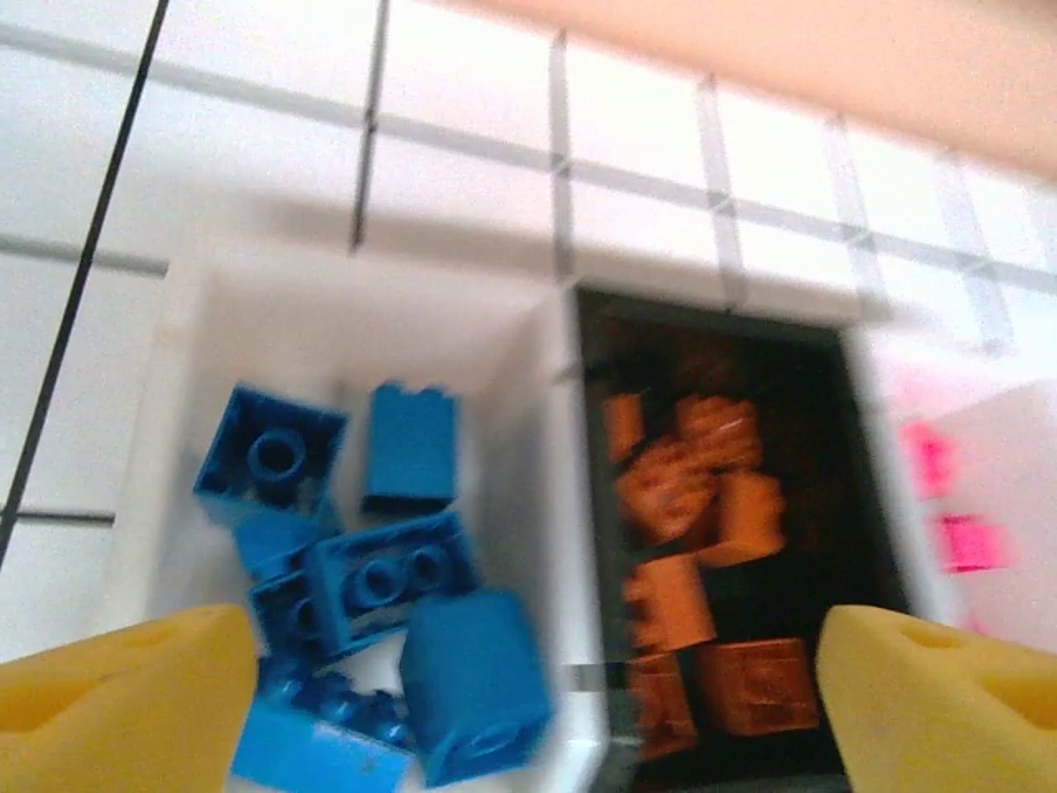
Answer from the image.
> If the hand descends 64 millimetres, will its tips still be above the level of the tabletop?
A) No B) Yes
B
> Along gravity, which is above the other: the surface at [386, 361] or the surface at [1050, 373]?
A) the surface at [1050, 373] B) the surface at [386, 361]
A
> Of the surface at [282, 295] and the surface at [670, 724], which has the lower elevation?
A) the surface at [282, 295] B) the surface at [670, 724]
B
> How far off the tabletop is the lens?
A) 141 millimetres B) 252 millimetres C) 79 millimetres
B
